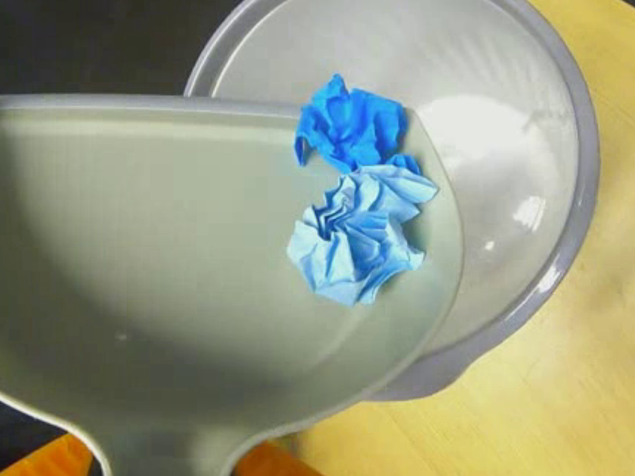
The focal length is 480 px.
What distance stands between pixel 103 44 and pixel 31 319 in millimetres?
413

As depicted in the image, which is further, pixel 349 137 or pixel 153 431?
pixel 349 137

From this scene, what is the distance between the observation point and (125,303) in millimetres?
150

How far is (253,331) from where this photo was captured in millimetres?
161

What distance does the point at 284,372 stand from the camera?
157 mm

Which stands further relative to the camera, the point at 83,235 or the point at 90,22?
the point at 90,22

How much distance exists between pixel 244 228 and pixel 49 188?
7.6 cm

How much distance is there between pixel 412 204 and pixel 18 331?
0.148 meters

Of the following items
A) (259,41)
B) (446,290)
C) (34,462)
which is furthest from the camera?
(259,41)

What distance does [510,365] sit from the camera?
35.9 centimetres

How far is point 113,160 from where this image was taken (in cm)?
16.4

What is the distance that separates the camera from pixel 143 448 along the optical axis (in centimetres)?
10.8

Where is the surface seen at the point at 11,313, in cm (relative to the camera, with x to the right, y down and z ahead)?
(-10.0, 3.1, 13.1)

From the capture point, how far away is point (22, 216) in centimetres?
14.6

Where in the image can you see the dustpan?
(121, 256)

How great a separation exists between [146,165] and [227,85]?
16.1 centimetres

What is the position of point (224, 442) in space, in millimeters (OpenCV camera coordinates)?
(-21, 63, 114)

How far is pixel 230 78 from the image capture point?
0.992 ft
